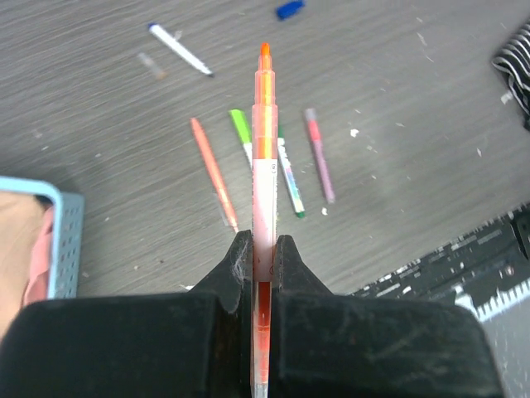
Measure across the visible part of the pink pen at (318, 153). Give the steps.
True span ≈ 11.8 cm
Endpoints: (308, 108), (330, 203)
Span in pixels = √((330 − 308)² + (203 − 108)²) = 98 px
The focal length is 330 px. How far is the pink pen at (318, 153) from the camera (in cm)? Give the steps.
Depth = focal length × true span / span in pixels = 330 × 11.8 / 98 = 39.7 cm
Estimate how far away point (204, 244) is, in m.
0.391
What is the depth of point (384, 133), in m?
0.418
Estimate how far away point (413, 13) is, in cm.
41.4
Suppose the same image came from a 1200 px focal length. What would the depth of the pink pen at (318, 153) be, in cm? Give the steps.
Depth = focal length × true span / span in pixels = 1200 × 11.8 / 98 = 144.5 cm
